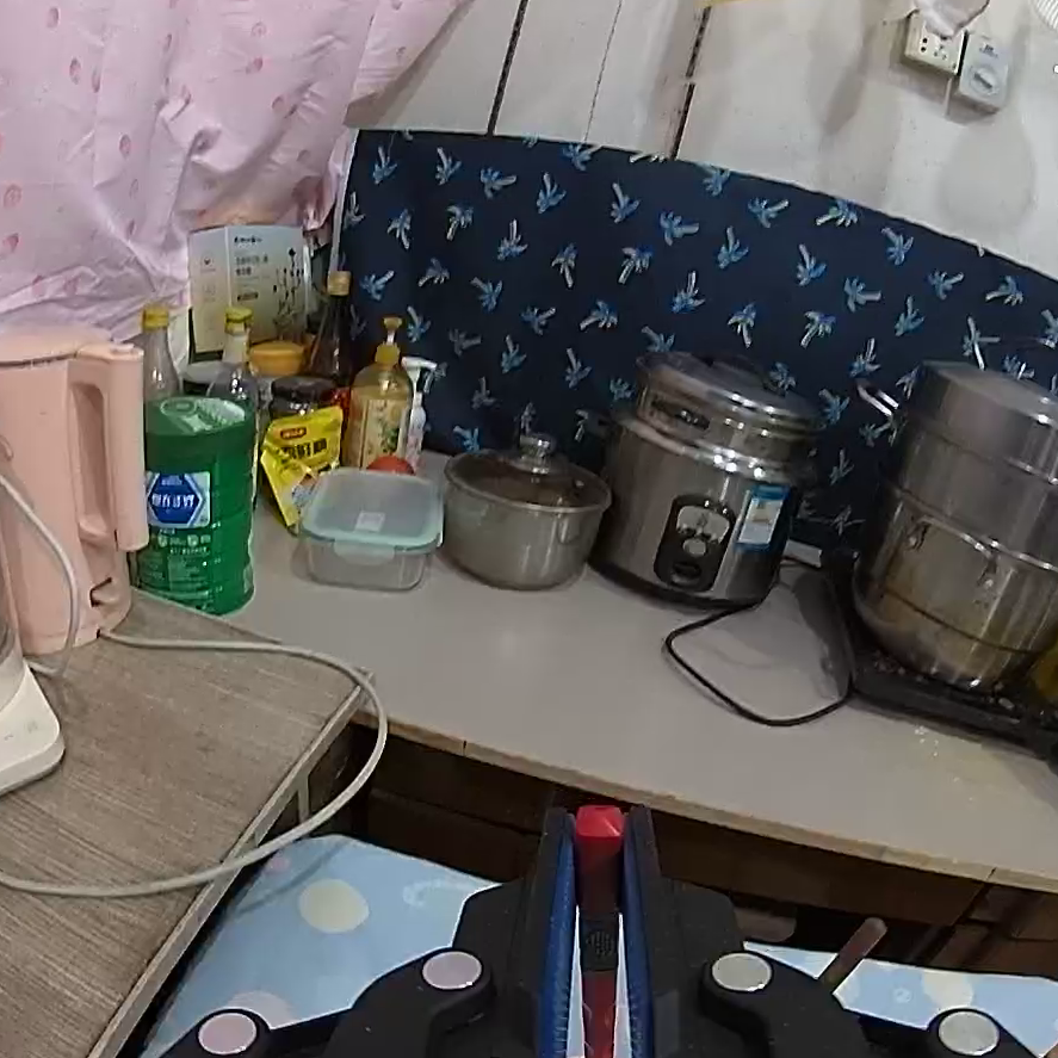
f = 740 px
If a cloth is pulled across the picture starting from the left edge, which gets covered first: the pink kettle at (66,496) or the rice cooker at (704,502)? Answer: The pink kettle.
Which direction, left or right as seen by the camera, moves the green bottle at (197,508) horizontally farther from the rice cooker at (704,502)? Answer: Left.
